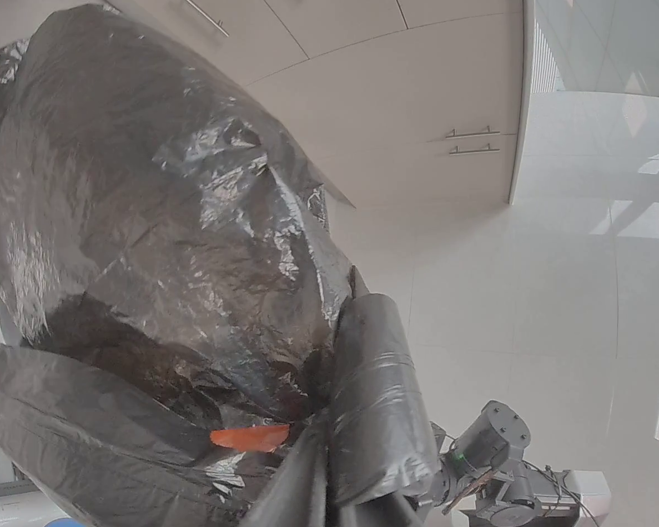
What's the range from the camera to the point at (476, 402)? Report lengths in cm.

87.4 cm.

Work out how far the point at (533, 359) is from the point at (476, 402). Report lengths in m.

I'd say 0.250 m.

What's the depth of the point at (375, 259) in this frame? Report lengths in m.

Estimated at 1.208 m.

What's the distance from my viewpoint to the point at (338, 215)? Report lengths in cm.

Roughly 135.9 cm from the viewpoint.

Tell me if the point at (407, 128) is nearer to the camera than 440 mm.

No.

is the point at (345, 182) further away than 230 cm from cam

No.

